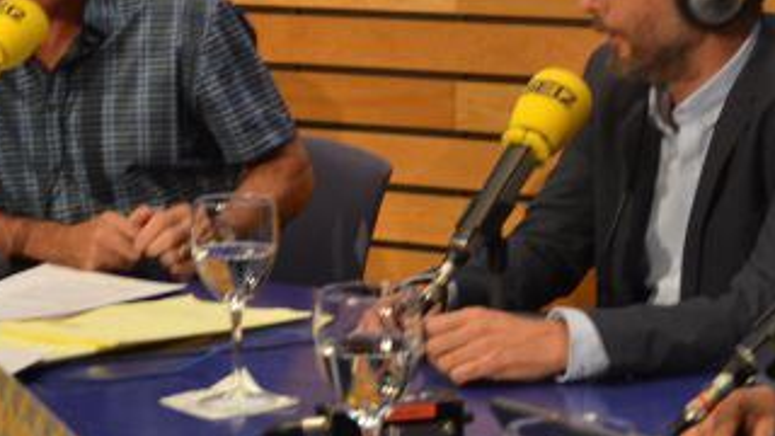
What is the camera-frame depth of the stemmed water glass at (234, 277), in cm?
243.8
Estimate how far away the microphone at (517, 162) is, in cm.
249.2
